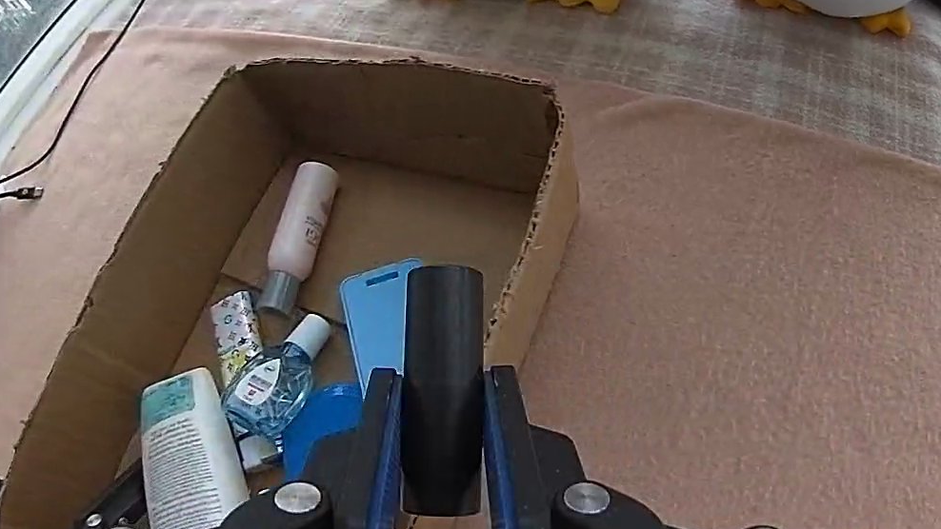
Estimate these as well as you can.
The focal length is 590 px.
**Which way across the photo must the black cylinder be dragged so that it reaches the blue bottle? Answer right or left.**
Left.

**On the screen, which way vertically is the blue bottle from the black cylinder? Up or down?**
Down.

**The black cylinder wider than 38 mm? Write 1 for yes and 0 for no.**
0

**To be centred horizontally in the shot, must the white cap located at (313, 330) move to the right or to the left?**
Right.

